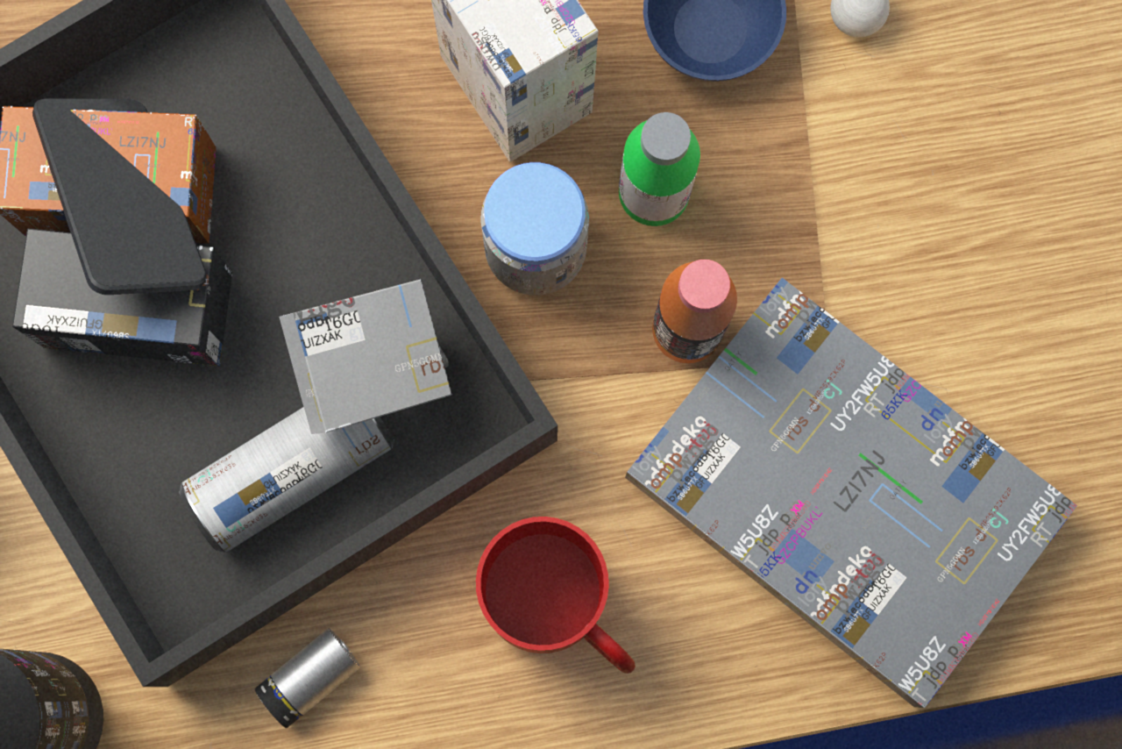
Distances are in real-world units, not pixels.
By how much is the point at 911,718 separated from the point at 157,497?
2.356ft

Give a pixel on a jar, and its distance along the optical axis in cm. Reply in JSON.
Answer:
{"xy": [535, 228], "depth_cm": 116.5}

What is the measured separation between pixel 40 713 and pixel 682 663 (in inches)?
16.02

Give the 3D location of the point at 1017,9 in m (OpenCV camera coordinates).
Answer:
(0.316, -0.253, 1.297)

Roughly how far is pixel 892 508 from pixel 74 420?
1.772 ft

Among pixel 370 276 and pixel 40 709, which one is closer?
pixel 40 709

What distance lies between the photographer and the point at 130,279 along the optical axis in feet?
3.725

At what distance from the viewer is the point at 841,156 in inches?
50.32

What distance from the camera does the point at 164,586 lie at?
1.221 metres

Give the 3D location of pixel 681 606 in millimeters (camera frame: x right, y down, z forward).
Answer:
(79, 152, 1226)

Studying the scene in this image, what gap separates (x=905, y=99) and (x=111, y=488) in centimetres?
59.7

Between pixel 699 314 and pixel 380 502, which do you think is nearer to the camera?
pixel 699 314

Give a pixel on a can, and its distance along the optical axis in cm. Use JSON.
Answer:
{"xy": [276, 476], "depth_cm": 118.1}

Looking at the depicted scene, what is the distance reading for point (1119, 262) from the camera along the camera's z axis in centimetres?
126.7

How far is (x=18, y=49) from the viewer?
120.6cm

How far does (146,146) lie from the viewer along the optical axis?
1.194 meters

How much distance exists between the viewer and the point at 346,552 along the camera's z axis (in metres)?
1.154

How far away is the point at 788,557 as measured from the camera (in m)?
1.196

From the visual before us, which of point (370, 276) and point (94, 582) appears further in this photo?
point (370, 276)
